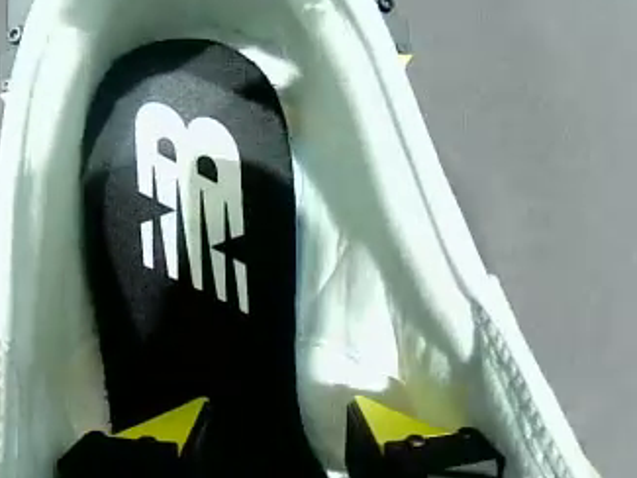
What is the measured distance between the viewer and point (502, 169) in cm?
17.0

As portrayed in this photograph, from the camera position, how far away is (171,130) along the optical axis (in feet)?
0.342

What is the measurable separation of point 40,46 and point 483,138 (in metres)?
0.165

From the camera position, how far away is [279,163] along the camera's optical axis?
11.2 centimetres

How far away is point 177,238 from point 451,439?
8.3 cm

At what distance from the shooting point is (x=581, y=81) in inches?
7.19

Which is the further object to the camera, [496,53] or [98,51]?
[496,53]

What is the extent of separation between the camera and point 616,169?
18.4 cm

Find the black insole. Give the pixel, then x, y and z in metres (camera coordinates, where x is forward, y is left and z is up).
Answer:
(191,222), at (0.107, 0.034, 0.005)

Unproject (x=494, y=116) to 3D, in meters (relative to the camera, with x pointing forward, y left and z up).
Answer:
(0.170, -0.080, 0.055)

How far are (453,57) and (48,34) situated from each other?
161 millimetres

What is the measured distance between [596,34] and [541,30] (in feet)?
0.174

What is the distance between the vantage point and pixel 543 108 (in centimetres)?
17.6

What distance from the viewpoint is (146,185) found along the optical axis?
0.103 meters

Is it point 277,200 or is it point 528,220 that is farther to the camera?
point 528,220

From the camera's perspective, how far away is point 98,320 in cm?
10.3

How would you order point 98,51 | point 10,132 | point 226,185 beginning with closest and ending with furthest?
point 10,132 → point 98,51 → point 226,185

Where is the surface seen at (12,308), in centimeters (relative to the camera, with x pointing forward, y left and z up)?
(5.9, 5.4, -1.2)
